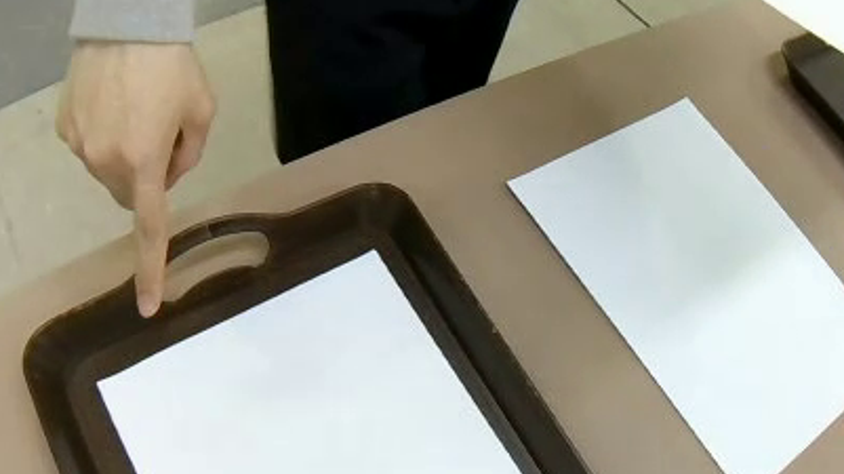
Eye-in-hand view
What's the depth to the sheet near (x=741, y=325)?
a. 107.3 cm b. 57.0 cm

b

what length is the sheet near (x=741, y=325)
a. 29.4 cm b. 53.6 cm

a

